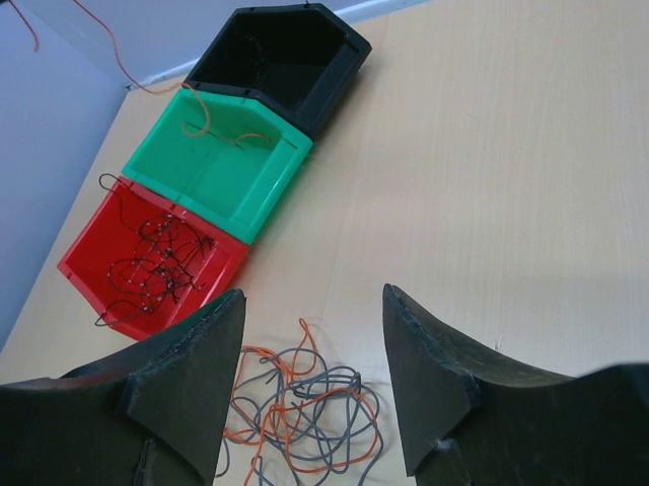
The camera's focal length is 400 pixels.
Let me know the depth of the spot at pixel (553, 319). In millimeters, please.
254 mm
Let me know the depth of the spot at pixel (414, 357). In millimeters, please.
96 mm
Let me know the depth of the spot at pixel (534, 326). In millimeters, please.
257 mm
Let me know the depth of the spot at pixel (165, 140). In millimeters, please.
454 mm
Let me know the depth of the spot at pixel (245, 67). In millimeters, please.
500 mm
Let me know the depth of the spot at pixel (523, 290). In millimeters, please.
270 mm
